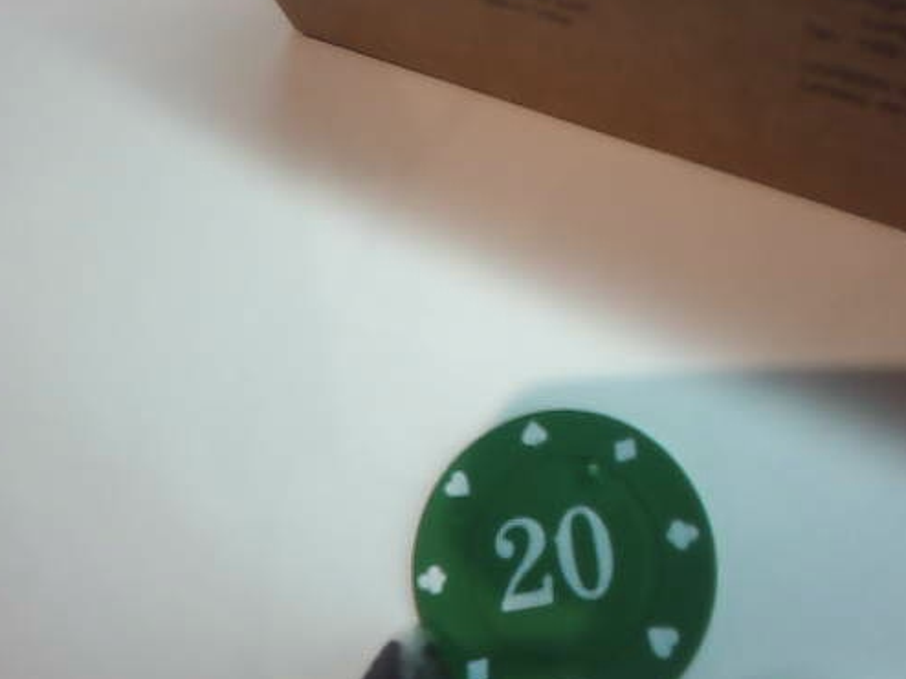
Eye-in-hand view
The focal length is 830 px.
which direction does the green chip need to be dragged to reach the brown rectangular box at column 848, row 46, right or left?
1. right 2. left
1
Say whether the brown rectangular box at column 848, row 46 appears up or down from the green chip in the image.
1. up 2. down
1
